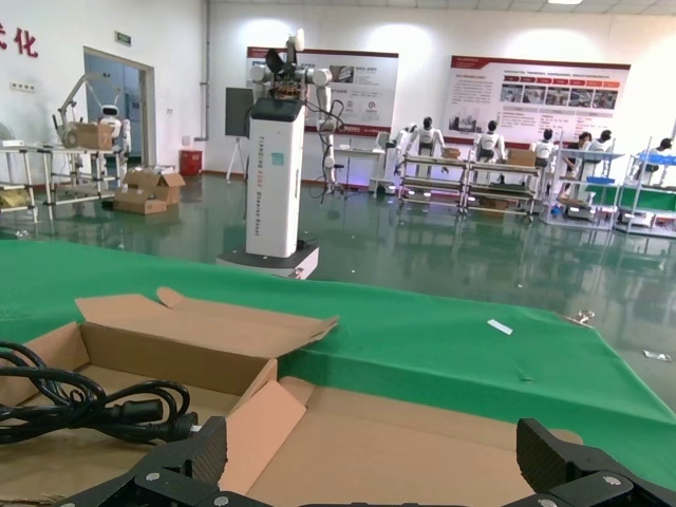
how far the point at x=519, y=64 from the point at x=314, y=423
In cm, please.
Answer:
665
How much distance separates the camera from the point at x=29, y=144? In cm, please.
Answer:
435
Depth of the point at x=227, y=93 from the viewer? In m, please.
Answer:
6.53
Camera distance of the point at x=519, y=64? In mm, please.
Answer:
5829
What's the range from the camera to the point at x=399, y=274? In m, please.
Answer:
3.33
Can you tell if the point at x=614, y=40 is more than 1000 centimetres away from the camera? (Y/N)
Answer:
N
